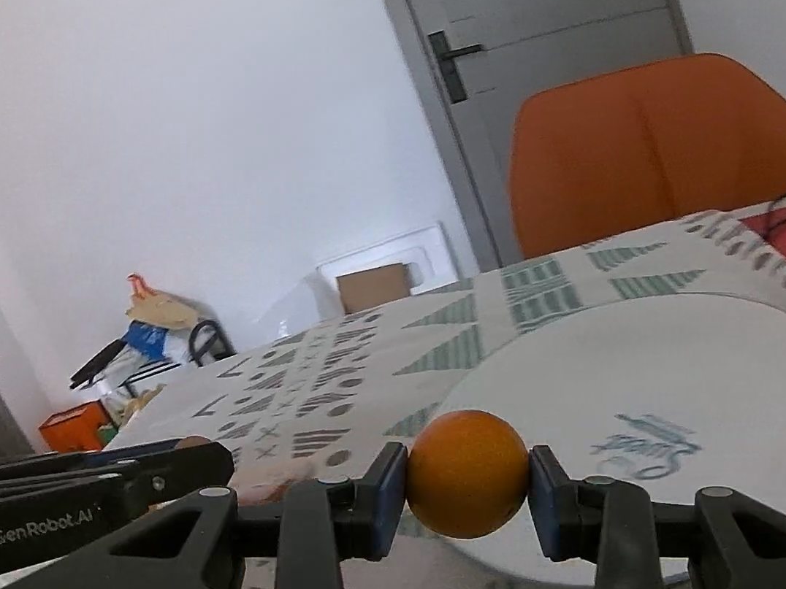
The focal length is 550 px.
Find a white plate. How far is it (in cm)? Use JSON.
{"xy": [676, 395], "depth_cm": 27.4}
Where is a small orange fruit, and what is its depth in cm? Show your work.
Location: (469, 460)
Edges: (467, 410), (467, 538)
Apparent span = 538 - 410 = 128 px
Real span ≈ 3.1 cm
Distance = focal length · real span / apparent span = 550 · 3.1 / 128 = 13.3 cm
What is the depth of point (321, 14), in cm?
146.6
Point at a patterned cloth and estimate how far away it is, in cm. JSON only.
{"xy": [351, 385], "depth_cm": 42.4}
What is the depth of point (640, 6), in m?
1.424
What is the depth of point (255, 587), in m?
0.248
